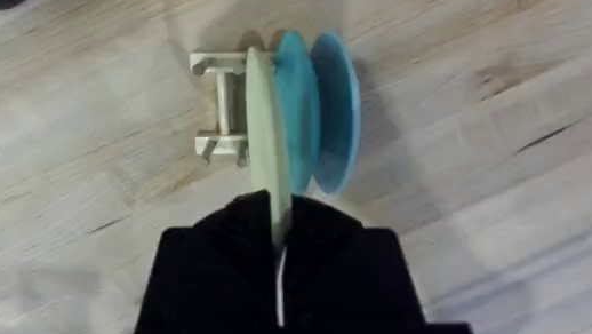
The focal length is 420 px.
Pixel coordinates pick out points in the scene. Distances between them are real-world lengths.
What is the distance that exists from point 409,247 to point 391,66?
0.571ft

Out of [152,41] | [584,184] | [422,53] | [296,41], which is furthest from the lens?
[584,184]

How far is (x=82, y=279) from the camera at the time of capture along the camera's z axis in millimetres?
390

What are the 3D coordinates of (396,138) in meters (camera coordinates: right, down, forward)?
(0.089, -0.025, 0.378)

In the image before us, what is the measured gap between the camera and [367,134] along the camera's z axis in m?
0.374

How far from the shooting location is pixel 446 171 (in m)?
0.392

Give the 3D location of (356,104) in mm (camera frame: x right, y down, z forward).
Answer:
(35, -36, 246)

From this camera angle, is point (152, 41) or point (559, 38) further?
point (559, 38)

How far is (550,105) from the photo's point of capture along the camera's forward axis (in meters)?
0.383

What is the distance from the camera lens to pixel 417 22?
350 millimetres

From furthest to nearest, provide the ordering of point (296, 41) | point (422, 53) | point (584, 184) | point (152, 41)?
point (584, 184)
point (422, 53)
point (152, 41)
point (296, 41)

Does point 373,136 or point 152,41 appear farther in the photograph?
point 373,136

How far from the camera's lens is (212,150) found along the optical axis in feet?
1.141

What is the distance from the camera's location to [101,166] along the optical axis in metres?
0.359

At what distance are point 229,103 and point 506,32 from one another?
0.786 ft

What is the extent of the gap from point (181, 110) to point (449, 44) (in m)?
0.233

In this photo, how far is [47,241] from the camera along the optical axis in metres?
0.375

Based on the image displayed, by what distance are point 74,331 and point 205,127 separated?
0.249 metres

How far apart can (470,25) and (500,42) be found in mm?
31

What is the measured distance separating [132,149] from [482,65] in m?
0.310

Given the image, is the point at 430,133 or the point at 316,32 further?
the point at 430,133

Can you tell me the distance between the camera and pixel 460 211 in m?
0.405

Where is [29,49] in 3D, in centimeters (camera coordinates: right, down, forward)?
(-21.5, -9.5, 32.7)
